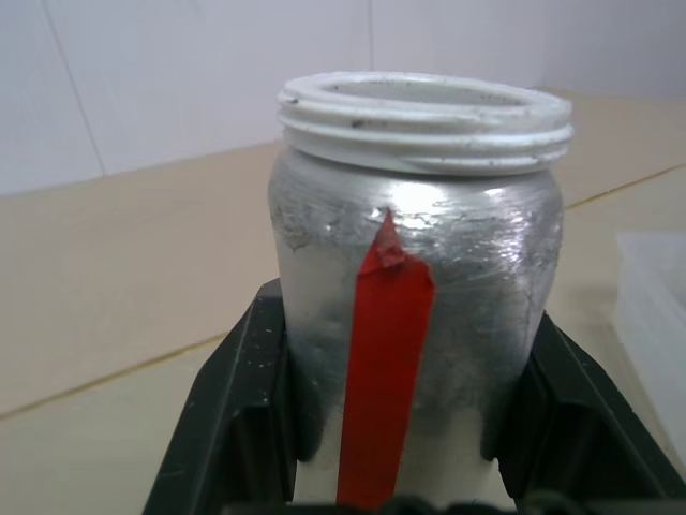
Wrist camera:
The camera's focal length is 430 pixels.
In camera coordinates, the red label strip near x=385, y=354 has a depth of 56 mm.
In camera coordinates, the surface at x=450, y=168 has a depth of 54 mm.
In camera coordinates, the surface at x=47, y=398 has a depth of 192 mm.
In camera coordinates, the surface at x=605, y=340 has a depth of 192 mm.
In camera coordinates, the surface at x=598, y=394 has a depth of 61 mm.
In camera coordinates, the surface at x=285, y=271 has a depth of 64 mm.
